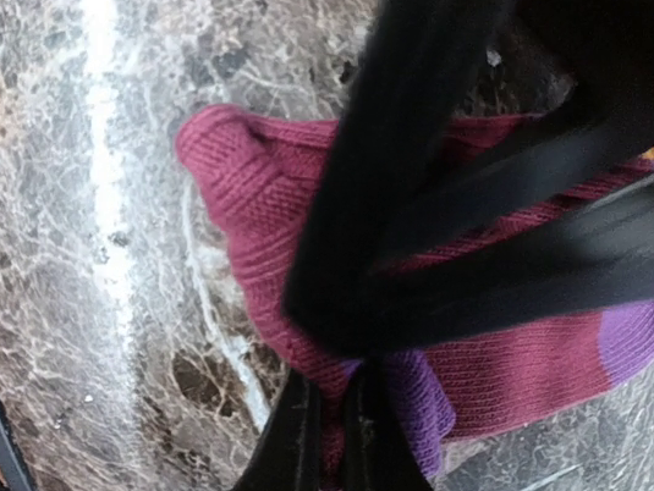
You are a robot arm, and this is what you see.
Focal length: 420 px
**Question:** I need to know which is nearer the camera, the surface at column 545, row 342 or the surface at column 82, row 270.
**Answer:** The surface at column 82, row 270

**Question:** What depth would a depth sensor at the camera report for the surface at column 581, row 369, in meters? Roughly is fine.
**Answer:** Around 0.10 metres

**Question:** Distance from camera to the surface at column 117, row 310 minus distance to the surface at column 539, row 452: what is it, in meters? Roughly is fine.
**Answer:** Around -0.03 metres

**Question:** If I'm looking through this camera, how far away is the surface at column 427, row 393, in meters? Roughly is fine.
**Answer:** Around 0.09 metres

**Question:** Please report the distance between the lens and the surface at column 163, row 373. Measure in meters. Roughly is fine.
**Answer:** Around 0.09 metres

